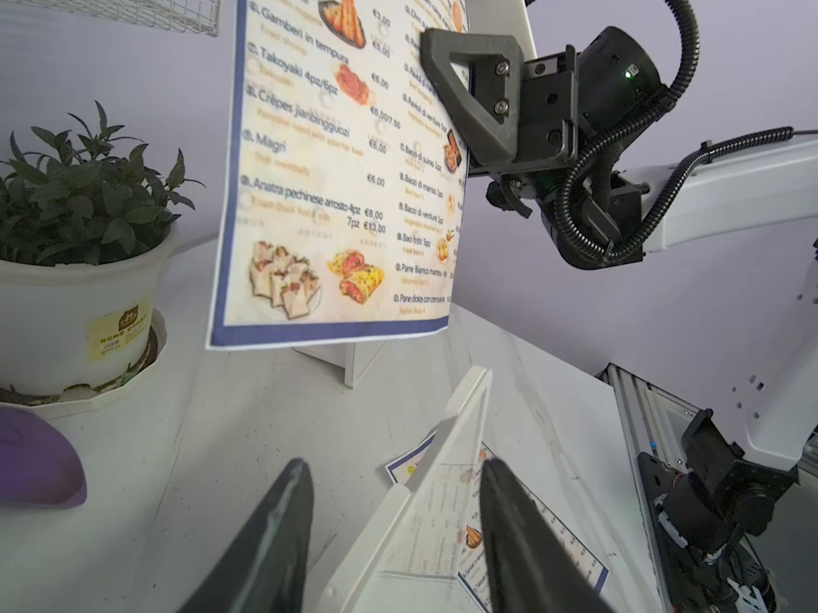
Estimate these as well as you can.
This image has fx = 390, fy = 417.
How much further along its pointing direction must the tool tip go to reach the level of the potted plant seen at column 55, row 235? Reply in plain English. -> For the fingertips to be even with the potted plant seen at column 55, row 235, the arm must advance 0.219 meters.
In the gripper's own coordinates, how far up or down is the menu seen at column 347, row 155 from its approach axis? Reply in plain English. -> In the gripper frame, the vertical correction needed to align with the menu seen at column 347, row 155 is 0.055 meters up.
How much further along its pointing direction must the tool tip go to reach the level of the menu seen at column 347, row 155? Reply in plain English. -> For the fingertips to be even with the menu seen at column 347, row 155, the arm must advance 0.080 meters.
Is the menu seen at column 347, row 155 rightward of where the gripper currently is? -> nope
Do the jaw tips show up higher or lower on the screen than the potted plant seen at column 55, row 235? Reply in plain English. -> The jaw tips are lower in the picture.
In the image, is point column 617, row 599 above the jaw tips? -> Nope.
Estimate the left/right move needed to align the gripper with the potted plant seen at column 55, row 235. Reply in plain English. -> The lateral move that lines the hand up with the potted plant seen at column 55, row 235 is 0.271 meters left.
